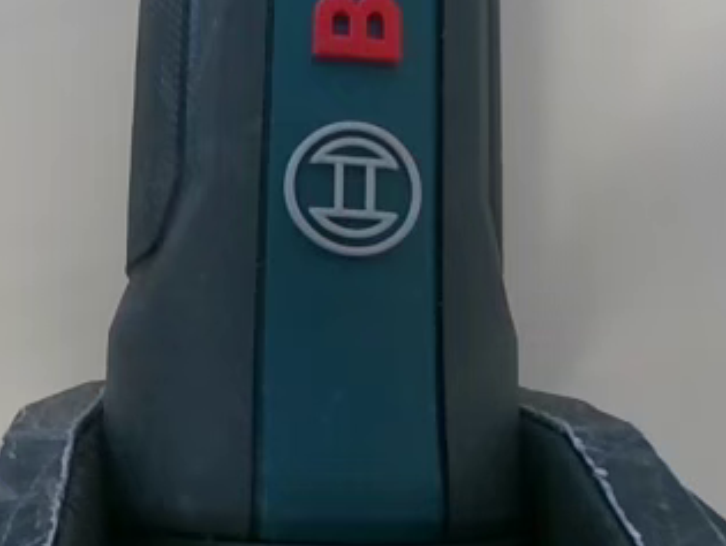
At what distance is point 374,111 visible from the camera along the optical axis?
3.10 inches

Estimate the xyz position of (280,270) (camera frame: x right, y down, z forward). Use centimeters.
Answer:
(-0.7, 0.0, 7.6)

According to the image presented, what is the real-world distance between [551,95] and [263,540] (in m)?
0.06

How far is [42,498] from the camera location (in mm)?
66

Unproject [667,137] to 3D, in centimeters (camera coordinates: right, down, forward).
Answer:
(3.4, -1.5, 10.9)

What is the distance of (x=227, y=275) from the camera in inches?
2.98

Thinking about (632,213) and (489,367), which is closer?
(489,367)

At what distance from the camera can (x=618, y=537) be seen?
0.07 metres

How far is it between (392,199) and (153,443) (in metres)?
0.03

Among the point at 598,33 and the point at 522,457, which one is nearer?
the point at 522,457

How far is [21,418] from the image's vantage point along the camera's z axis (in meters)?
0.08

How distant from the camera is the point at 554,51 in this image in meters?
0.11

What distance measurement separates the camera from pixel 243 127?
0.254 ft

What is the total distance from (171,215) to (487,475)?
35 millimetres

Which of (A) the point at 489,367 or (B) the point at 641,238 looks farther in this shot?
(B) the point at 641,238

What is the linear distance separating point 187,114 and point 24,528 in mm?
37

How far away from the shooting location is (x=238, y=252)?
0.08 meters

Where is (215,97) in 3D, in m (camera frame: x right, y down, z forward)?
(-0.013, -0.015, 0.078)

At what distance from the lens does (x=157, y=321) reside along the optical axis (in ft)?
0.25
